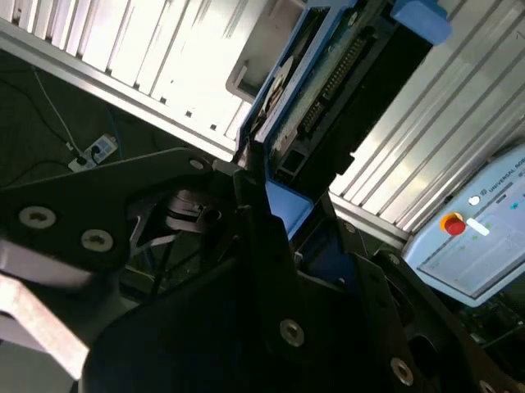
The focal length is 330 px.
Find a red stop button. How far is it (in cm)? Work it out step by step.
Pixel: (453, 223)
Edge pixels: (447, 232), (459, 213)
Span in pixels = √((459 - 447)² + (232 - 213)²) = 22 px
Real span ≈ 3.8 cm
Depth = focal length × real span / span in pixels = 330 × 3.8 / 22 = 57.0 cm
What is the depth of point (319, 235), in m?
0.129
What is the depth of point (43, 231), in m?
0.062
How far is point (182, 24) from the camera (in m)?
0.416
